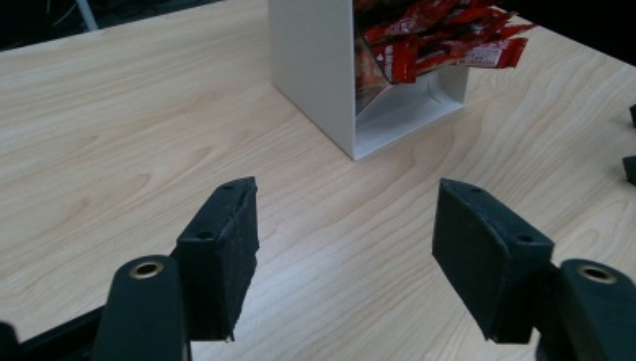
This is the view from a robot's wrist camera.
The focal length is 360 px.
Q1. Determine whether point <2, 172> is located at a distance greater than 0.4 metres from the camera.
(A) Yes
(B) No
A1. B

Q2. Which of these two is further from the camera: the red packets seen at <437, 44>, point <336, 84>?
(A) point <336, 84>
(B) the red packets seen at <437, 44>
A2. A

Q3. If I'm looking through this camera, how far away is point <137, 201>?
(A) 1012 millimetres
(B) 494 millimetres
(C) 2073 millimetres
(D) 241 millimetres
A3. D

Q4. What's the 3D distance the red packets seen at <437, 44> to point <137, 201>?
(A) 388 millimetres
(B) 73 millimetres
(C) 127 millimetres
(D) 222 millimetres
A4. D

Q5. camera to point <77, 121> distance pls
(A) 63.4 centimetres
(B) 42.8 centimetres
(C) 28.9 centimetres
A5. C

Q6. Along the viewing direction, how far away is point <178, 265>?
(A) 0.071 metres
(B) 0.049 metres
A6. A

